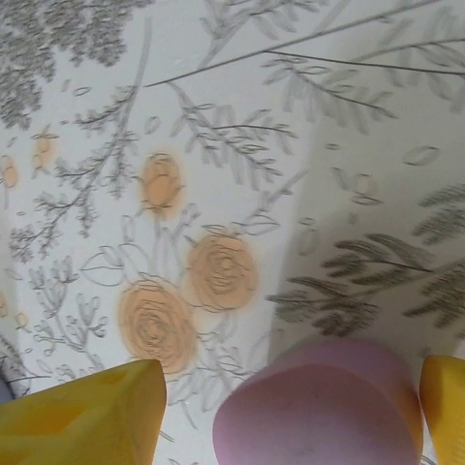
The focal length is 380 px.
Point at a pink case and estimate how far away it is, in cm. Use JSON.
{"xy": [336, 402], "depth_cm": 8.6}
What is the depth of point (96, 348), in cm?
16.4
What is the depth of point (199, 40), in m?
0.12
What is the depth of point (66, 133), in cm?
15.4
